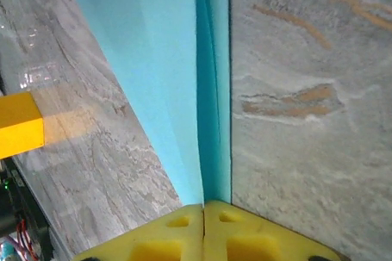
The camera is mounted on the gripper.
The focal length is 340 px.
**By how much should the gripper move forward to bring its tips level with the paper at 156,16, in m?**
About 0.023 m

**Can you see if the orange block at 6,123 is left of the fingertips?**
Yes

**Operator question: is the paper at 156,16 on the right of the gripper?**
No

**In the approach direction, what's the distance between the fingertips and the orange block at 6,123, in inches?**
About 5.2 in

